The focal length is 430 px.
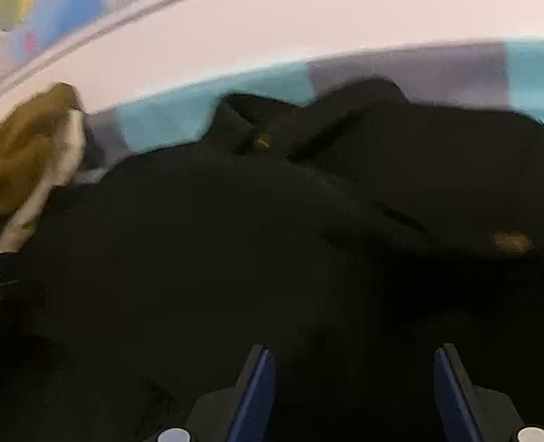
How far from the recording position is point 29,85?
0.542m

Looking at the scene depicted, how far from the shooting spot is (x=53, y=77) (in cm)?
51.2

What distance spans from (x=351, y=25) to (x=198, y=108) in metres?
0.181

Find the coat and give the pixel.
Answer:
[349,217]

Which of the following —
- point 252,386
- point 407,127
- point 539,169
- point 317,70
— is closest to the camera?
point 252,386

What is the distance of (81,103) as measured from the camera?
1.735 feet

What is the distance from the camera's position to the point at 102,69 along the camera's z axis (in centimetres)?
47.4

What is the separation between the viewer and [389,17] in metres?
0.314

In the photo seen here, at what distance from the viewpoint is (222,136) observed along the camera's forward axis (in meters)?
0.337

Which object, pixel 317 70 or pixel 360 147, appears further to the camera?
pixel 317 70

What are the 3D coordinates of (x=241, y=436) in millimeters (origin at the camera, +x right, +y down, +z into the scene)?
(-8, 43, 81)

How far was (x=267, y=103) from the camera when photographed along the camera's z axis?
1.154 ft

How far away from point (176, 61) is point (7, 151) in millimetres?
215

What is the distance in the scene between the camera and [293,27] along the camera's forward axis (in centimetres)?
35.5

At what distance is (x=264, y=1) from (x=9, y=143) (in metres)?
0.318

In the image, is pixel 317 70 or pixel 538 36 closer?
pixel 538 36

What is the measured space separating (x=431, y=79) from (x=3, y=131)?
47.4cm

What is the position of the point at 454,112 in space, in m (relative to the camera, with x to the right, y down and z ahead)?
(0.105, -0.066, 0.235)
